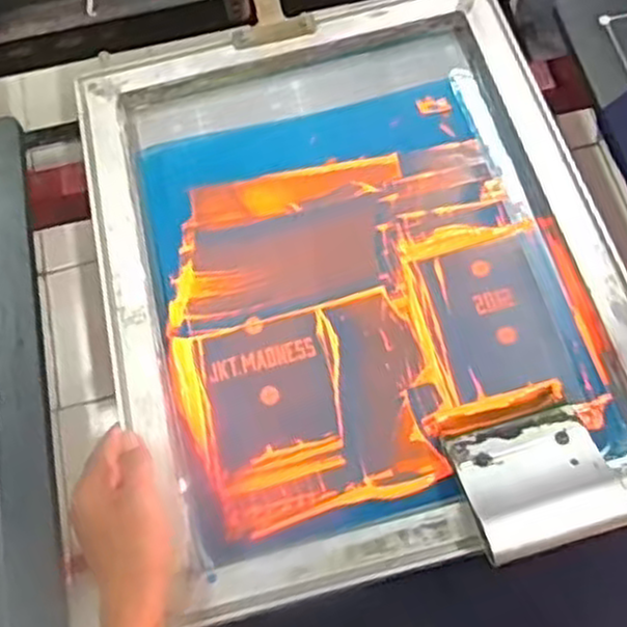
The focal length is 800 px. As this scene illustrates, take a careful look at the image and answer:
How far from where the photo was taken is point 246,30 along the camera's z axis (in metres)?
0.77

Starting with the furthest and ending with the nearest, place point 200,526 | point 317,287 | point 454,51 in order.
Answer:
point 454,51 → point 317,287 → point 200,526

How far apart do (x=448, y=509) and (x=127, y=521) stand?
0.730 feet

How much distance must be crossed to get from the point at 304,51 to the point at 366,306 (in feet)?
0.90

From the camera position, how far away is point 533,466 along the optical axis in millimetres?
567

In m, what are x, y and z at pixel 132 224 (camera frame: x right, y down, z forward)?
(-0.158, -0.078, 0.696)

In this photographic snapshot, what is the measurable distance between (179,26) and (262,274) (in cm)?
28.9

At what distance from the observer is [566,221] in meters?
0.66

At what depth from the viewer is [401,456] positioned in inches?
24.19

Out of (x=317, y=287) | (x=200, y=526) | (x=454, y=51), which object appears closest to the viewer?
(x=200, y=526)

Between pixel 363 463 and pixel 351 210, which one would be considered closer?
pixel 363 463

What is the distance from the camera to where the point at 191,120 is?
2.543 ft

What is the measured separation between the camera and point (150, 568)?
0.52 m

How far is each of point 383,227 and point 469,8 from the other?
243 millimetres

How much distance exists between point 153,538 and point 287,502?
117mm

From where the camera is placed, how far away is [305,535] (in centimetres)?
59.9

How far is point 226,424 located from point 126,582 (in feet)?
0.51

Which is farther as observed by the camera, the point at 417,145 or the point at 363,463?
the point at 417,145

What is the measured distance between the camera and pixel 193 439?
24.77 inches

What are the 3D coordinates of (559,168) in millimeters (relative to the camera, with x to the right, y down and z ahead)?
(210, -124, 677)

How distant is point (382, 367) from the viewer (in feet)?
2.12

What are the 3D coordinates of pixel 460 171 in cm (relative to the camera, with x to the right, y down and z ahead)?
(13.2, -12.8, 71.3)
